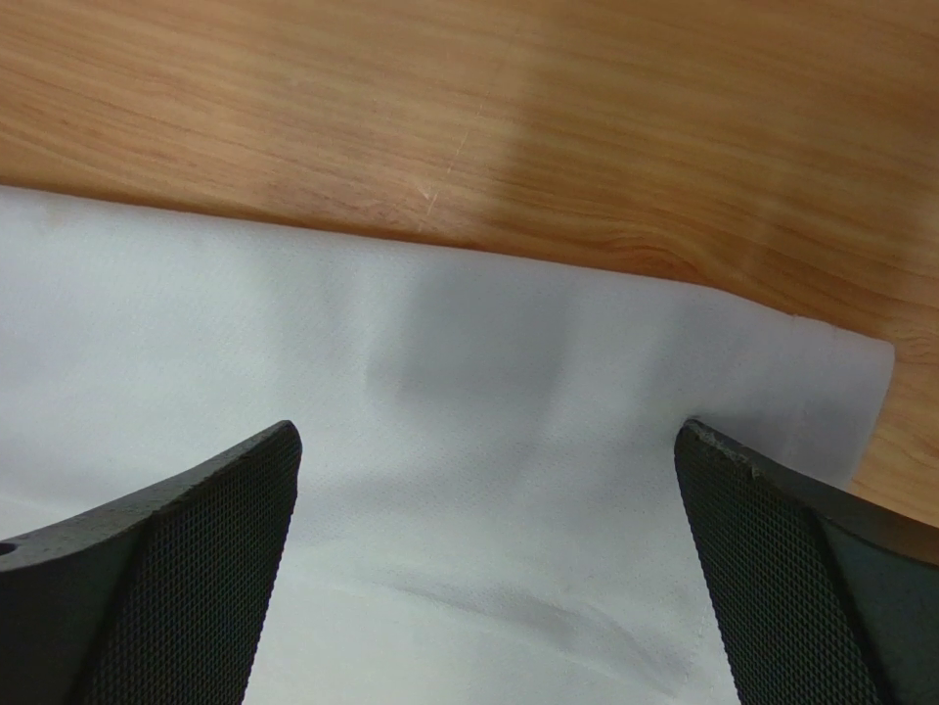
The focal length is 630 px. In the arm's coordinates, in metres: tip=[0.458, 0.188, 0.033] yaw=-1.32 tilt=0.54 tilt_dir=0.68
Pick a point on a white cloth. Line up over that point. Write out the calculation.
White cloth: at (108, 334)
Spot straight below the gripper: (505, 395)
Offset right in the picture ≈ -0.124 m
Offset up in the picture ≈ 0.006 m
Picture right, in the arm's axes = (cos(yaw), sin(yaw)) = (cos(-1.32), sin(-1.32)) = (0.248, -0.969)
Picture up, in the arm's axes = (-sin(yaw), cos(yaw)) = (0.969, 0.248)
Move = offset right · picture right + offset up · picture up = -0.124 · (0.248, -0.969) + 0.006 · (0.969, 0.248) = (-0.025, 0.122) m
New position = tip + move = (0.458, 0.188) + (-0.025, 0.122) = (0.433, 0.310) m
Distance to move = √((-0.025)² + 0.122²) = 0.125 m
Lined up to begin with (within 0.02 m)? 0.125 ≥ 0.02, so no
